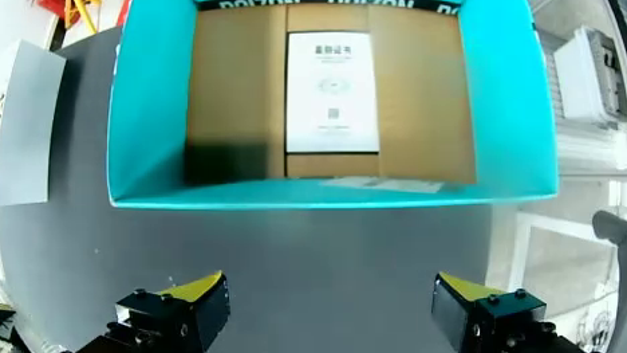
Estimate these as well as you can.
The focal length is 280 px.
- Which object lies further away from the lens, the white printed sheet or the teal shoebox?
- the white printed sheet
- Not the length, the width: how wide is the white printed sheet?
- 115 millimetres
- Checking: how far is the white printed sheet near (332, 93) from the teal shoebox near (150, 77)?
- 223 millimetres
